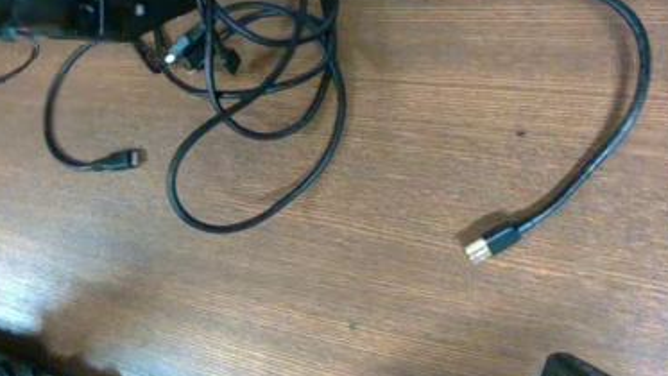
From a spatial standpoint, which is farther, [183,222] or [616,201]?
[183,222]

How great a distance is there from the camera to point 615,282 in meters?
0.338

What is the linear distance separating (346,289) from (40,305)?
0.274 meters

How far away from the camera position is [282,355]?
0.392 metres

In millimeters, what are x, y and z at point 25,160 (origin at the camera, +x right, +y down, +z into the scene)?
(-288, -25, 510)

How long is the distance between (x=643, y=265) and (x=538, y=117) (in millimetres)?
99

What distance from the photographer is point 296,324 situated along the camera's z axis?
393mm

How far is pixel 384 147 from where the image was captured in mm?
396

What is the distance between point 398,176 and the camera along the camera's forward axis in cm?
38.8

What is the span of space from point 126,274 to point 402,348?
0.222 meters

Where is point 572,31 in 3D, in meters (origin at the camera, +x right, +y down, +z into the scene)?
(0.143, -0.096, 0.369)

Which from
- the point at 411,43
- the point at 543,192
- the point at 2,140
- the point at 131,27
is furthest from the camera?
the point at 2,140

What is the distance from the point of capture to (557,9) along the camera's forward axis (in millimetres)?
375

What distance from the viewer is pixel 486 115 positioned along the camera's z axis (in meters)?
0.377

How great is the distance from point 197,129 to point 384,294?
0.623 feet

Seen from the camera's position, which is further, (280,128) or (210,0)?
(280,128)

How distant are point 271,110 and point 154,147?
0.107 metres

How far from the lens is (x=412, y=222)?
0.379 meters

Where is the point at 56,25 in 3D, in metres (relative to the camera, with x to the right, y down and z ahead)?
(-0.158, -0.093, 0.311)

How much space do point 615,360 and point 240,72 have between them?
308 mm

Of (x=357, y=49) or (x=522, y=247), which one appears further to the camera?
(x=357, y=49)

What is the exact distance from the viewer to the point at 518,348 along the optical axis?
0.347m

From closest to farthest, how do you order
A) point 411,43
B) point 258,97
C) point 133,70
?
point 411,43 < point 258,97 < point 133,70
